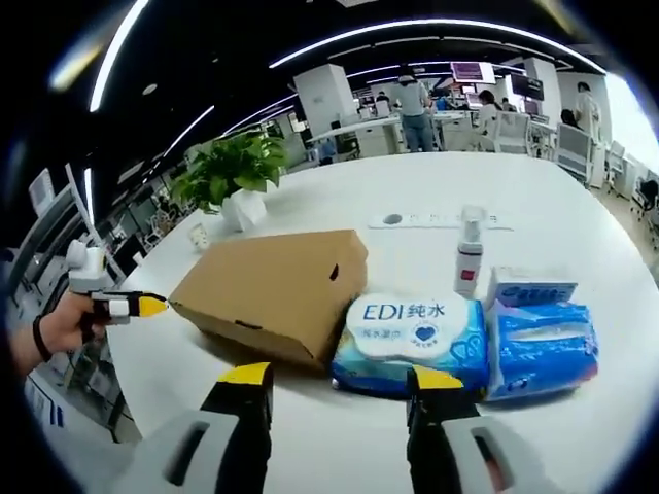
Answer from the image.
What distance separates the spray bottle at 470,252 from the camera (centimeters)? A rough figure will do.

about 19 cm

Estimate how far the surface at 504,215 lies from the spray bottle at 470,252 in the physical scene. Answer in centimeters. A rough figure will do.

about 27 cm

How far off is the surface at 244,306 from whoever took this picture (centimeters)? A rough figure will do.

about 21 cm

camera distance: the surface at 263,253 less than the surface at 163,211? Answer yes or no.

yes

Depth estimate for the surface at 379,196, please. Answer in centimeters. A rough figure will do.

about 54 cm

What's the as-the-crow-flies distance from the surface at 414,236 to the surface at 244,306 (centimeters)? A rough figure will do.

about 30 cm

